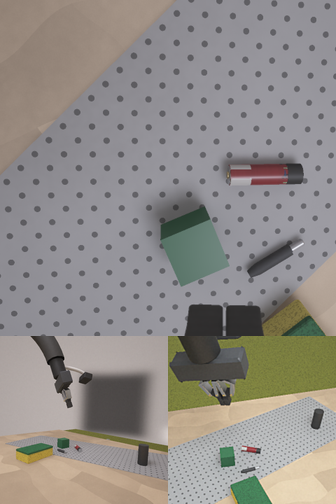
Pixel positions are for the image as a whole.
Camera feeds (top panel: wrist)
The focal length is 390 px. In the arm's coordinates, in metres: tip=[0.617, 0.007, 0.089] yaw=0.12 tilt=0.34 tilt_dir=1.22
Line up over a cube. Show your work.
Cube: at (192, 246)
Going straight down, the gripper lands at: (189, 203)
Offset right in the image: about 0.000 m
Offset up in the image: about -0.019 m
Image right, in the arm's axes = (cos(yaw), sin(yaw)) = (cos(0.12), sin(0.12)) = (0.993, 0.120)
Image up, in the arm's axes = (-sin(yaw), cos(yaw)) = (-0.120, 0.993)
Move = offset right * image right + offset up * image up = 0.000 * (0.993, 0.120) + (-0.019) * (-0.120, 0.993) = (0.002, -0.019) m
New position = tip + move = (0.617, 0.007) + (0.002, -0.019) = (0.619, -0.012) m
Length of the move = sqrt(0.002^2 + (-0.019)^2) = 0.019 m
Lined up already (within 0.02 m)? 0.019 < 0.02, so yes
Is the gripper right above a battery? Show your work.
Battery: at (264, 174)
Going straight down, the gripper lands at: (189, 203)
Offset right in the image: about 0.049 m
Offset up in the image: about 0.022 m
Image right, in the arm's axes = (cos(yaw), sin(yaw)) = (cos(0.12), sin(0.12)) = (0.993, 0.120)
Image up, in the arm's axes = (-sin(yaw), cos(yaw)) = (-0.120, 0.993)
Move = offset right * image right + offset up * image up = 0.049 * (0.993, 0.120) + 0.022 * (-0.120, 0.993) = (0.046, 0.028) m
New position = tip + move = (0.617, 0.007) + (0.046, 0.028) = (0.663, 0.035) m
Length of the move = sqrt(0.046^2 + 0.028^2) = 0.054 m
Lined up (within 0.02 m)? 0.054 >= 0.02, so no
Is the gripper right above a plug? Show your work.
Plug: at (274, 258)
Going straight down, the gripper lands at: (189, 203)
Offset right in the image: about 0.060 m
Offset up in the image: about -0.039 m
Image right, in the arm's axes = (cos(yaw), sin(yaw)) = (cos(0.12), sin(0.12)) = (0.993, 0.120)
Image up, in the arm's axes = (-sin(yaw), cos(yaw)) = (-0.120, 0.993)
Move = offset right * image right + offset up * image up = 0.060 * (0.993, 0.120) + (-0.039) * (-0.120, 0.993) = (0.064, -0.032) m
New position = tip + move = (0.617, 0.007) + (0.064, -0.032) = (0.681, -0.025) m
Length of the move = sqrt(0.064^2 + (-0.032)^2) = 0.072 m
Lined up (within 0.02 m)? 0.072 >= 0.02, so no
